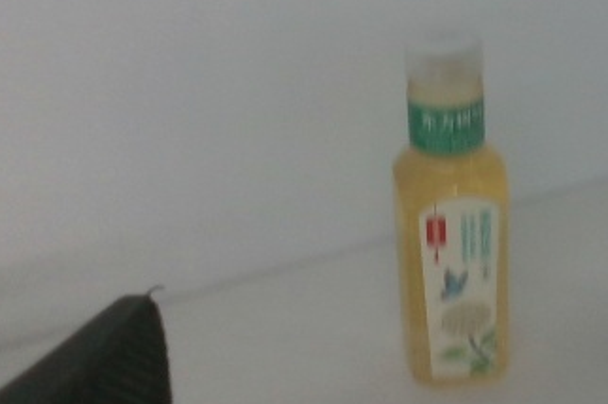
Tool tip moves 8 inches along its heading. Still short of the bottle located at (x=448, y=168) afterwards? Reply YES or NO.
YES

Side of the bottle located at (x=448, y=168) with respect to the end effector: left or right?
right

